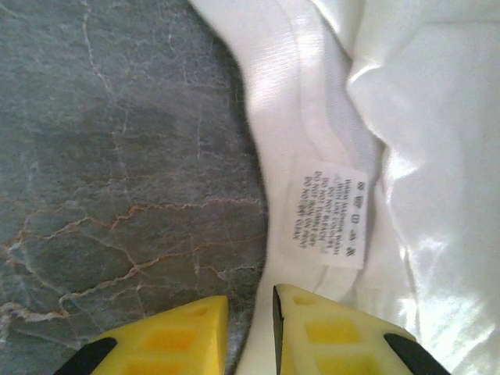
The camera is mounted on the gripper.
| camera-to-white cloth near (x=420, y=81) distance | 4 inches |
| true width of the care label near (x=325, y=211) | 1 inch |
